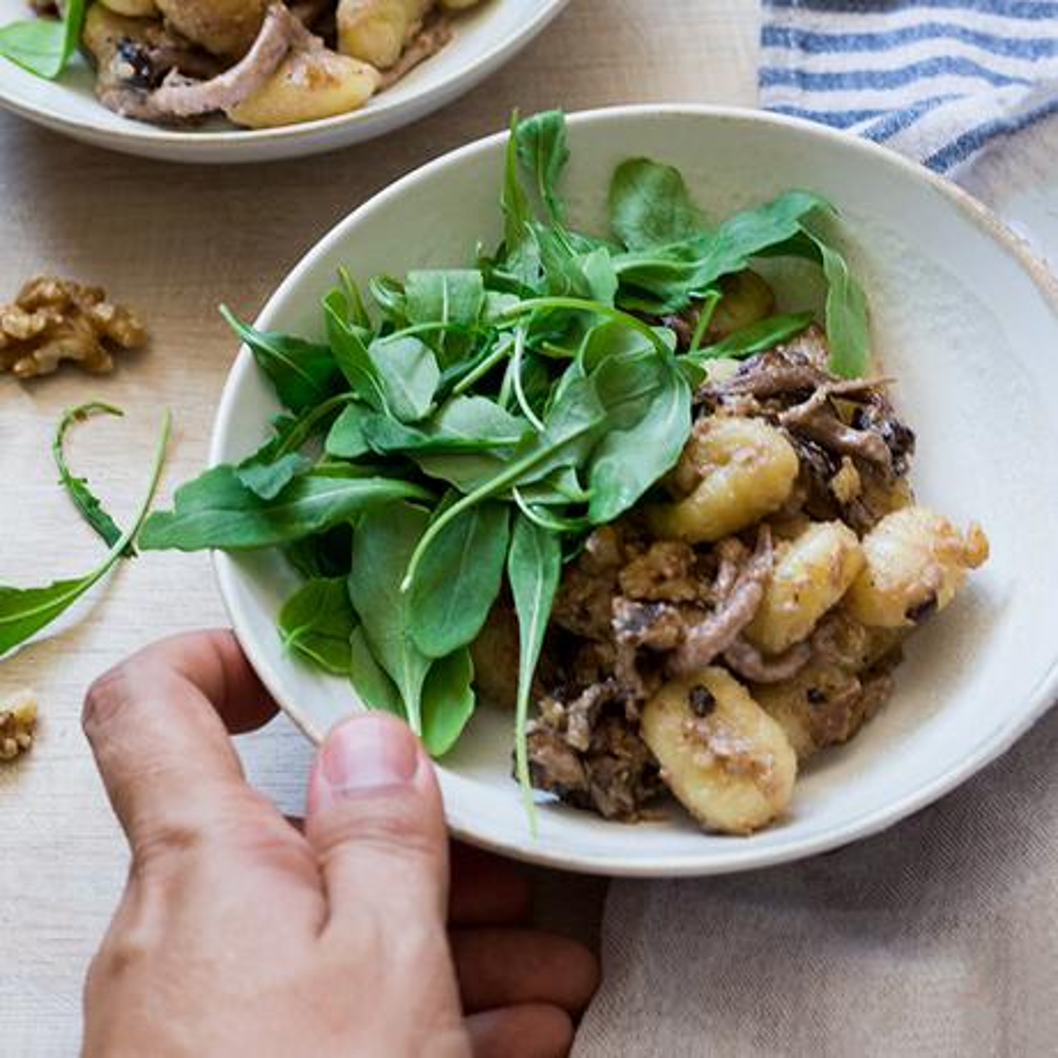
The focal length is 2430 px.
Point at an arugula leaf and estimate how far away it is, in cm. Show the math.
Location: (530, 622)
Edge pixels: (534, 525), (534, 826)
Size in pixels = 826 − 525 = 301 px
Physical size ≈ 5.8 cm
Distance = focal length × physical size ÷ size in pixels = 2430 × 5.8 ÷ 301 = 46.8 cm
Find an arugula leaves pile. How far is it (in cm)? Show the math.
Location: (493, 424)
Edge pixels: (286, 610), (817, 196)
Size in pixels = √((817 − 286)² + (610 − 196)²) = 673 px
Physical size ≈ 13.4 cm
Distance = focal length × physical size ÷ size in pixels = 2430 × 13.4 ÷ 673 = 48.4 cm
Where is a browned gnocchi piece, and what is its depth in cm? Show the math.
Location: (721, 750)
Edge pixels: (668, 684), (773, 819)
Size in pixels = √((773 − 668)² + (819 − 684)²) = 171 px
Physical size ≈ 3.2 cm
Distance = focal length × physical size ÷ size in pixels = 2430 × 3.2 ÷ 171 = 45.5 cm
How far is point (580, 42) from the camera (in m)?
0.628
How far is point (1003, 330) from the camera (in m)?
0.511
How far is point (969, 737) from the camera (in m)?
0.463
